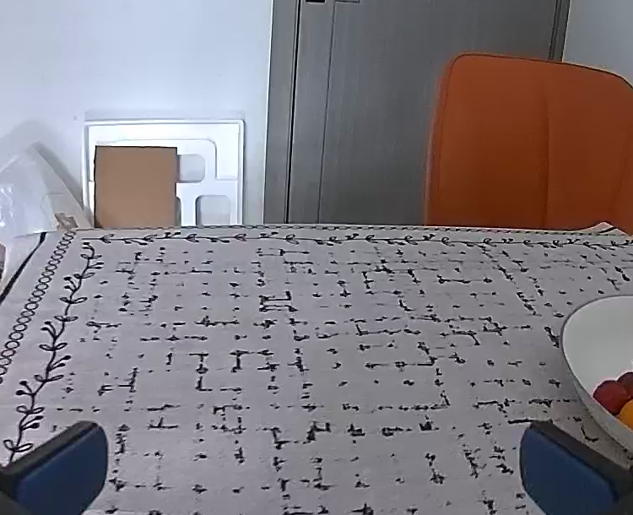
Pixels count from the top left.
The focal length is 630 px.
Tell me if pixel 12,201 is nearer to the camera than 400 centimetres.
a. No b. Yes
b
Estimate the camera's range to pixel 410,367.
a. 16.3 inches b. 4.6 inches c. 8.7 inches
a
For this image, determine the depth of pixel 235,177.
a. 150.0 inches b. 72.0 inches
b
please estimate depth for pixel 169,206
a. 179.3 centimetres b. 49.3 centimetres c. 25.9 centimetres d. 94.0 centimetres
a
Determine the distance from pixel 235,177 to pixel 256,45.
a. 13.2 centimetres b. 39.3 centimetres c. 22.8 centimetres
b
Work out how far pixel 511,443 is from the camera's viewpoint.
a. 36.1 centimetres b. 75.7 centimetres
a
